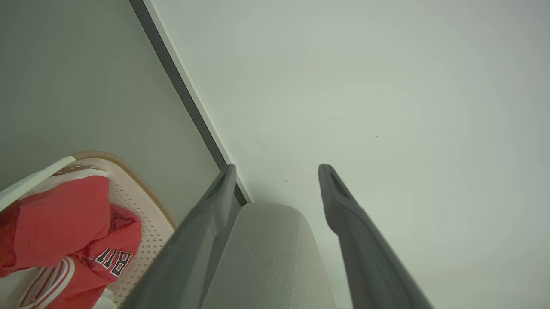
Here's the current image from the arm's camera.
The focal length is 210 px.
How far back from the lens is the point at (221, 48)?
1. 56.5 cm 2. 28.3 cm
1. 56.5 cm
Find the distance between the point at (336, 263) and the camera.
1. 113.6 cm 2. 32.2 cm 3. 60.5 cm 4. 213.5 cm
1. 113.6 cm
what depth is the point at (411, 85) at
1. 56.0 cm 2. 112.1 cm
1. 56.0 cm
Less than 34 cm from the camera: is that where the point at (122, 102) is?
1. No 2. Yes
1. No
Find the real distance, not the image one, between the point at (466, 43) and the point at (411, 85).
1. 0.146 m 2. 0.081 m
1. 0.146 m
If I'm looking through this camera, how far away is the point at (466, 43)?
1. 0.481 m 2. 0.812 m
1. 0.481 m
